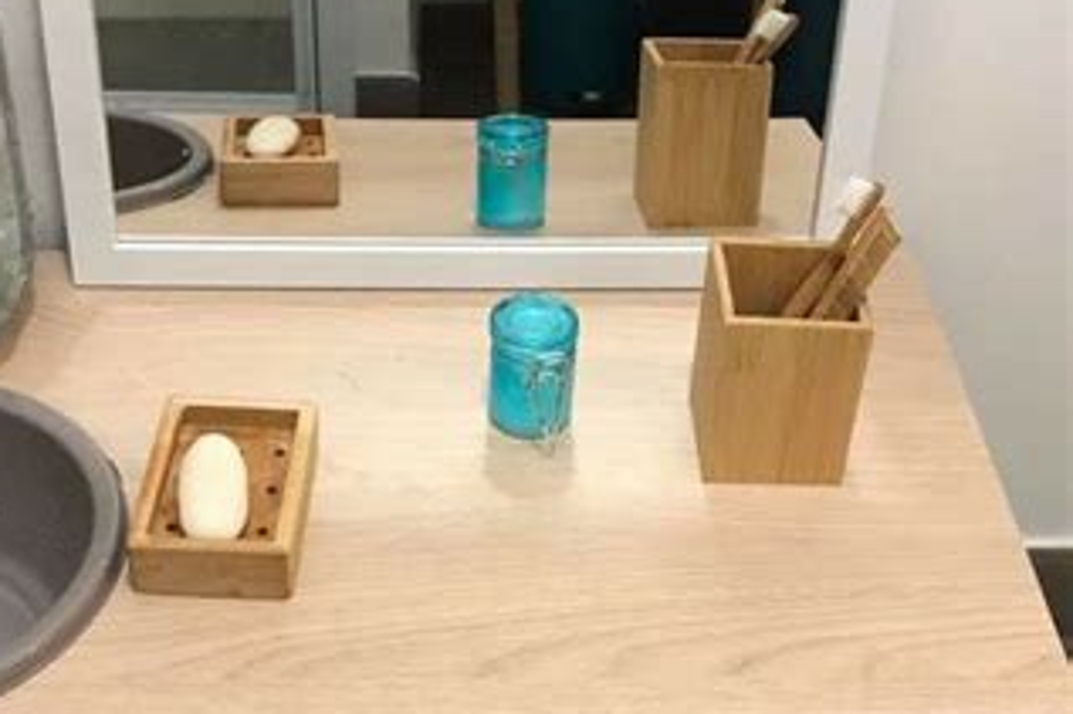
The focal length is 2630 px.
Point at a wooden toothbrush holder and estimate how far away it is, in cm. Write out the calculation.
Position in the image: (773, 370)
Edges: (759, 241), (786, 482)
Size in pixels = √((786 − 759)² + (482 − 241)²) = 243 px
Real size ≈ 11.9 cm
Depth = focal length × real size / size in pixels = 2630 × 11.9 / 243 = 128.8 cm
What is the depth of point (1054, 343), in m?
1.598
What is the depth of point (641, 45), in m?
1.389
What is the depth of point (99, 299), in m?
1.461
